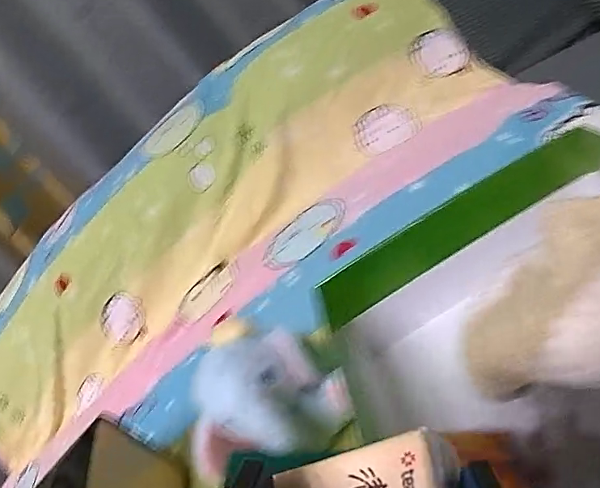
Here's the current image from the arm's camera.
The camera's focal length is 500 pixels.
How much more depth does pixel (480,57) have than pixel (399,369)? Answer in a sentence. From the viewpoint, pixel (480,57) is farther than pixel (399,369) by approximately 31.8 centimeters.
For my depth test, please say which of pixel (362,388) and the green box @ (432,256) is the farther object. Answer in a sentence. Depth comparison of pixel (362,388) and the green box @ (432,256): the farther is the green box @ (432,256).
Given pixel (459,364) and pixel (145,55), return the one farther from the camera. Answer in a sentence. Of pixel (459,364) and pixel (145,55), the more distant from the viewpoint is pixel (145,55).
